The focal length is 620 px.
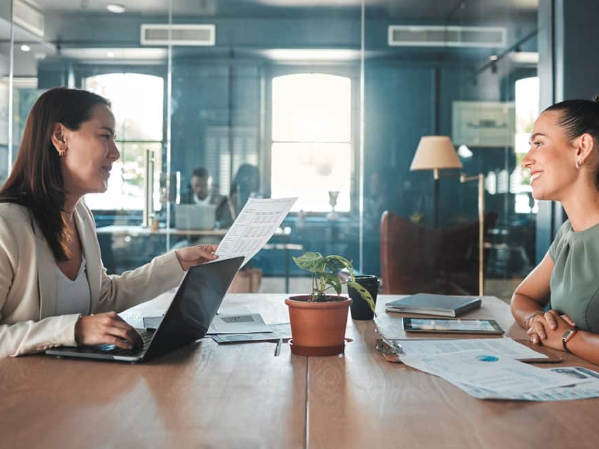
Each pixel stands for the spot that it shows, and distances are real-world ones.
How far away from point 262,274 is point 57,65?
2.39 m

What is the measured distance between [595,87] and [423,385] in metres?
3.08

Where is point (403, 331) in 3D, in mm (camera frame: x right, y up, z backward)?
(255, -263, -1520)

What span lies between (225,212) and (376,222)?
1226mm

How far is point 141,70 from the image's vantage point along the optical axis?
5078 millimetres

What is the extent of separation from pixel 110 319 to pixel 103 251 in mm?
4096

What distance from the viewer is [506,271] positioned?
502 cm

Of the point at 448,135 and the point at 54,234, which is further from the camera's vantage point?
the point at 448,135

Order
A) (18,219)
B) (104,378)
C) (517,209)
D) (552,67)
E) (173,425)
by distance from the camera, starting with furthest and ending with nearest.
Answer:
(517,209), (552,67), (18,219), (104,378), (173,425)

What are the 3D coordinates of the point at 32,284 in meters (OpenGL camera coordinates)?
(-0.61, -0.14, -1.42)

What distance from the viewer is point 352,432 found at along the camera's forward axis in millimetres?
827

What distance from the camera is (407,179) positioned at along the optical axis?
5.05 m

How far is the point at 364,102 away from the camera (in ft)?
16.4

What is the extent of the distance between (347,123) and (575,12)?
1.93 metres

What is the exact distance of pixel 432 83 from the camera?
5.05 metres

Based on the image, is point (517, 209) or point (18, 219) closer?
point (18, 219)

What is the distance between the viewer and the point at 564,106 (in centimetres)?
168

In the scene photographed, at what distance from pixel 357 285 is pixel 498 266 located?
416cm

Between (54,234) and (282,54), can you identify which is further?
(282,54)

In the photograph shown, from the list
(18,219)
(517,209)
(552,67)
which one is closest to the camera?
(18,219)

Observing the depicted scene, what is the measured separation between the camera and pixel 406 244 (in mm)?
4911

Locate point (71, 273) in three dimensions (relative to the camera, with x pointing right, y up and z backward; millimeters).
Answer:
(-623, -133, -1709)

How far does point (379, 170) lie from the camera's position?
16.5 ft
